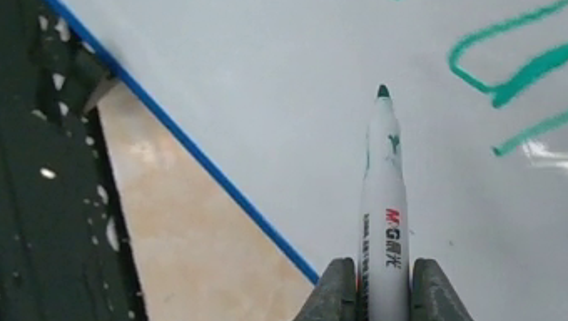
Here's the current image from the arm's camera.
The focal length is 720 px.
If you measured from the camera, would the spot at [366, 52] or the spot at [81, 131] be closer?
The spot at [366, 52].
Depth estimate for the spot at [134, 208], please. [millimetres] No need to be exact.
331 millimetres.
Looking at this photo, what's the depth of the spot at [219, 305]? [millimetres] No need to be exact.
324 millimetres.
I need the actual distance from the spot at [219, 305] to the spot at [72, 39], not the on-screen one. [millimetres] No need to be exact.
132 millimetres.
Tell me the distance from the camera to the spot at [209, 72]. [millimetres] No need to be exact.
263 millimetres.
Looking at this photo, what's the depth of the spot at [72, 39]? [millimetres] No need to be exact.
334 millimetres.
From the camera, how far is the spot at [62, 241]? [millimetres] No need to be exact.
338 millimetres.
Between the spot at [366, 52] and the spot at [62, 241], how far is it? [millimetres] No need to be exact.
186 millimetres.
